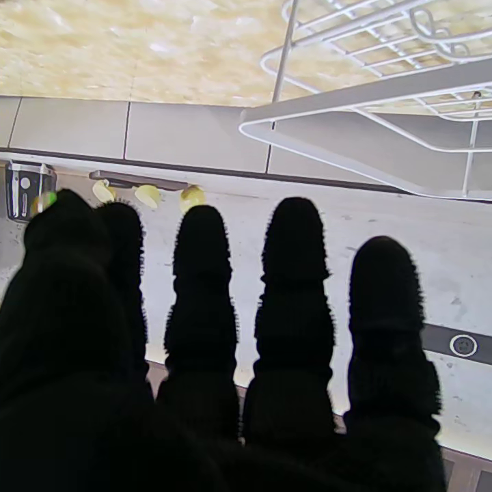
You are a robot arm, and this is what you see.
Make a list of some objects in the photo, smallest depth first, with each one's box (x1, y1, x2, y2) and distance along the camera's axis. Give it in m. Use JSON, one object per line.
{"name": "pale yellow fruit", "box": [180, 185, 206, 213], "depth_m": 0.581}
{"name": "pale yellow fruit", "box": [135, 184, 161, 209], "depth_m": 0.600}
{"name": "pale yellow fruit", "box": [92, 180, 116, 203], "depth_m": 0.621}
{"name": "black silver device", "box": [5, 161, 56, 223], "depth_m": 0.655}

